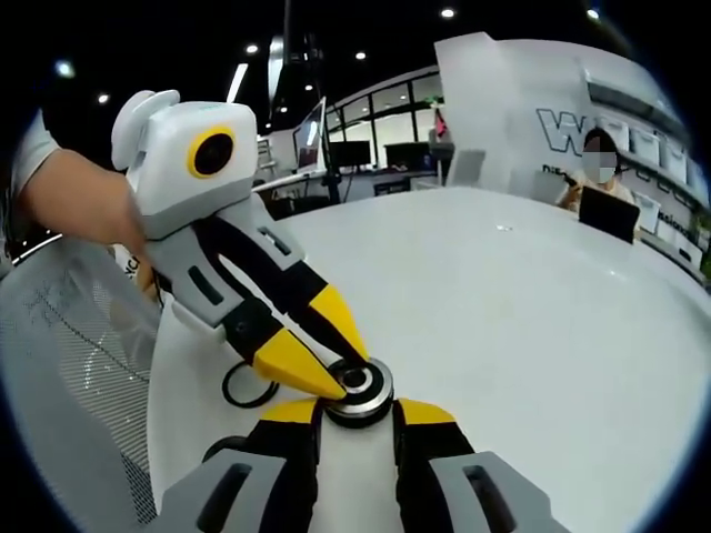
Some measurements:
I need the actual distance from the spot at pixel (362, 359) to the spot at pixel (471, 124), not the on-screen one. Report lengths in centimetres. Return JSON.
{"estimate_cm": 266.7}

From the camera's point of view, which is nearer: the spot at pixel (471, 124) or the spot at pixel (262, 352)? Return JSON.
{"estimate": "spot at pixel (262, 352)"}

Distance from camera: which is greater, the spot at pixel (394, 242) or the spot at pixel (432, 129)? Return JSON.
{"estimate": "spot at pixel (432, 129)"}

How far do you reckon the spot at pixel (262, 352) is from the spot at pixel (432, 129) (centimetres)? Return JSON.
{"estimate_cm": 272.7}

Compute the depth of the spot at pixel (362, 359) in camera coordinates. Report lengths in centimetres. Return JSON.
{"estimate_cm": 12.8}

